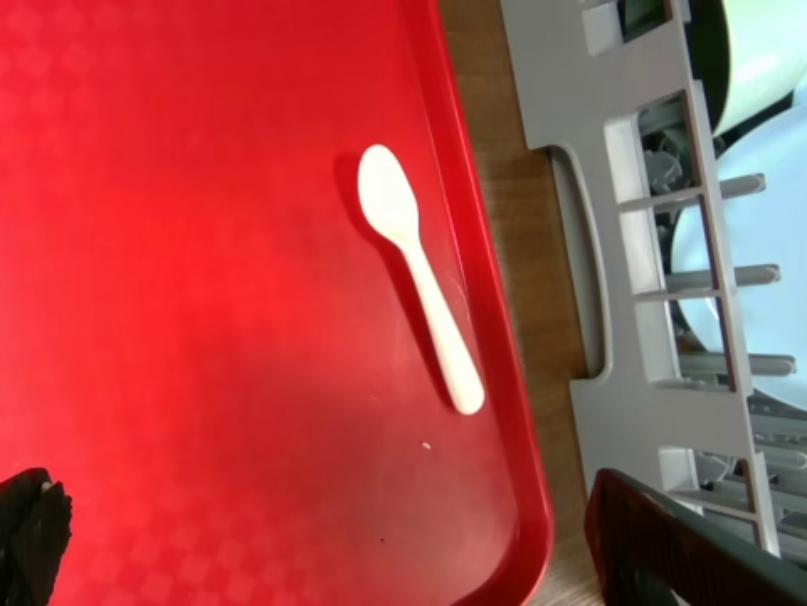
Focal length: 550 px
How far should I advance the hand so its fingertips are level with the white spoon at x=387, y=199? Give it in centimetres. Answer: Approx. 21.9 centimetres
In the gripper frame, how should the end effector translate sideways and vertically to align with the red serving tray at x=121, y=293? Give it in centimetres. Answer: Left by 9.2 centimetres, then down by 3.2 centimetres
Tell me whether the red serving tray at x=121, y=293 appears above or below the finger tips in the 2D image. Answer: Above
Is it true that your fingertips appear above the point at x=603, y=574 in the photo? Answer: Yes
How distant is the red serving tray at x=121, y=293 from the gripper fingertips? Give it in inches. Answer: Approx. 7.1 inches
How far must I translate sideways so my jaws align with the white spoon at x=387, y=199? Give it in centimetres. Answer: Right by 3.3 centimetres
